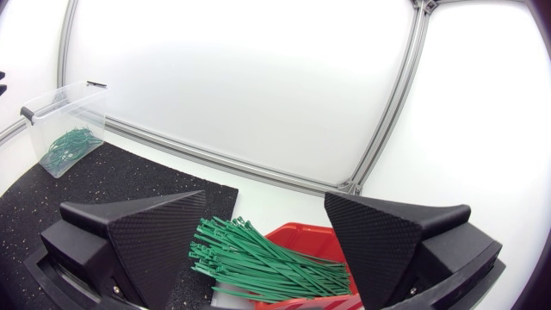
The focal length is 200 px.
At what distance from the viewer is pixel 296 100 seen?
53.7 centimetres

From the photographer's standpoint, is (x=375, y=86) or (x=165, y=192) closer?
(x=165, y=192)

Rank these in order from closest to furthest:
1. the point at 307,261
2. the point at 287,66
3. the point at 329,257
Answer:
the point at 307,261 → the point at 329,257 → the point at 287,66

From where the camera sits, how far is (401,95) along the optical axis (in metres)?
0.47

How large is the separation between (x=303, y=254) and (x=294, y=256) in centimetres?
3.0

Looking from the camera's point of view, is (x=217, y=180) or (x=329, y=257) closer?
(x=329, y=257)

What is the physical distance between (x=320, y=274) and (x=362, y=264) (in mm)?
316

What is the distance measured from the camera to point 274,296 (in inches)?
8.99

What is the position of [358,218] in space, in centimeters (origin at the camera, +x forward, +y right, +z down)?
(7.0, 3.7, 3.0)

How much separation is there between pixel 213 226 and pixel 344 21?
22.70 inches

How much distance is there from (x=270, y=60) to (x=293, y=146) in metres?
0.26

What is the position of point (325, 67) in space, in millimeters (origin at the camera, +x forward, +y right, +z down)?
(493, 161, -214)

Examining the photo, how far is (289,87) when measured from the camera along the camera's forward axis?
0.52m

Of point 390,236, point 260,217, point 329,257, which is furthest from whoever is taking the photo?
point 260,217

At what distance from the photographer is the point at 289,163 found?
0.62 m

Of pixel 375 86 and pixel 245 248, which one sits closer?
pixel 245 248

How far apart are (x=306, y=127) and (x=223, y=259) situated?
0.43 metres

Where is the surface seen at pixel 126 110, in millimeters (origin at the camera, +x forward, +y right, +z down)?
(569, -507, -125)

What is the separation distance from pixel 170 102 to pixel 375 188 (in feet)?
2.27

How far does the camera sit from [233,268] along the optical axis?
0.23 m

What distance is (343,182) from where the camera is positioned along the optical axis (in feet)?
2.09

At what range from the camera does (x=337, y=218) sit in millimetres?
89

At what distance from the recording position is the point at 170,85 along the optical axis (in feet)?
1.74
